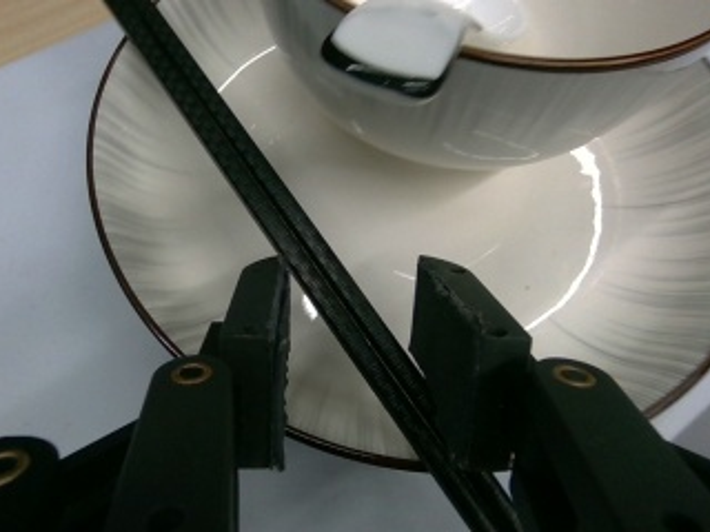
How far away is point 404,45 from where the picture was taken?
2.64 inches

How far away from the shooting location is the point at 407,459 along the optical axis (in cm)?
9.1

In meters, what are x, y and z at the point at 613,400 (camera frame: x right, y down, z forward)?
(0.034, 0.018, 0.066)

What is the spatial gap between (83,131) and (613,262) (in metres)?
0.18

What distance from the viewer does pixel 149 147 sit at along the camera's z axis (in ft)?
0.46

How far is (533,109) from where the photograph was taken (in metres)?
0.10

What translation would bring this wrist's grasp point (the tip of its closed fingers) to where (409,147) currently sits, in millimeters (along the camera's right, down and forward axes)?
(14, -36, 5)

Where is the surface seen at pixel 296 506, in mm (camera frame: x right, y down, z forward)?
(-16, 63, 125)

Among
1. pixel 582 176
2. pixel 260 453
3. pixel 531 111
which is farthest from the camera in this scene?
pixel 582 176

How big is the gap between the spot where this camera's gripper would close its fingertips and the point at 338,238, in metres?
0.04

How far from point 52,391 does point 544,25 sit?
0.18 metres

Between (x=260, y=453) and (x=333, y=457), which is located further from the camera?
(x=333, y=457)

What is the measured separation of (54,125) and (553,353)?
0.584 ft

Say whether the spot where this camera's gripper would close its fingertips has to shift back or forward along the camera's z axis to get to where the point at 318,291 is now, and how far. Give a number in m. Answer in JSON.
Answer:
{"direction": "back", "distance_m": 0.020}

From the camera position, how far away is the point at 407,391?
0.09 meters

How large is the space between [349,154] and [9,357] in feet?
0.39

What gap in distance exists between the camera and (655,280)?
13.9 centimetres

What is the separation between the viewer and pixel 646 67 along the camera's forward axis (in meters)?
0.09

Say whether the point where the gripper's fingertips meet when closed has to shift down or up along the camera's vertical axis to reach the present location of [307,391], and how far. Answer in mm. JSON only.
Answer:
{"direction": "down", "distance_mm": 24}

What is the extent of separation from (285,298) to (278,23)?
0.216ft

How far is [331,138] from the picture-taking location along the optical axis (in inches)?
6.29

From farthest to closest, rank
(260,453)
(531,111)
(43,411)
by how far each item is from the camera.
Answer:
(43,411), (531,111), (260,453)

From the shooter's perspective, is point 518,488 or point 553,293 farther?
point 553,293

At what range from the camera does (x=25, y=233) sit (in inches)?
5.70

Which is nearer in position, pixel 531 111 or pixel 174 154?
pixel 531 111

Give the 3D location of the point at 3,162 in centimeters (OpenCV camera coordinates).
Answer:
(-12.0, -3.5, 15.4)

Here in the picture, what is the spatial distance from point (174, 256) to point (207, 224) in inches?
0.61
